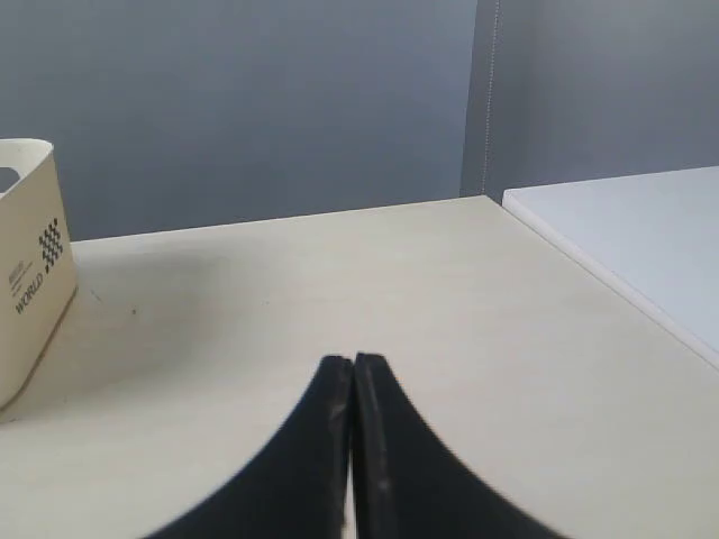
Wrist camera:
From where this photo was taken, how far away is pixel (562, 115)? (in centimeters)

99.0

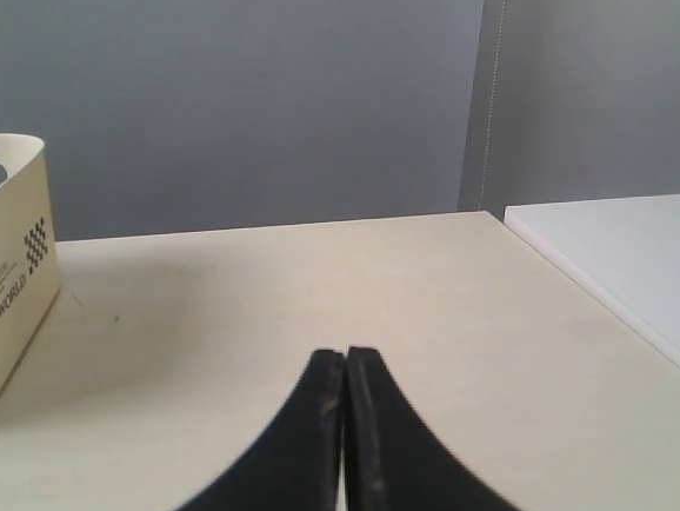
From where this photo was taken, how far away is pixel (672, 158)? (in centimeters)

96.3

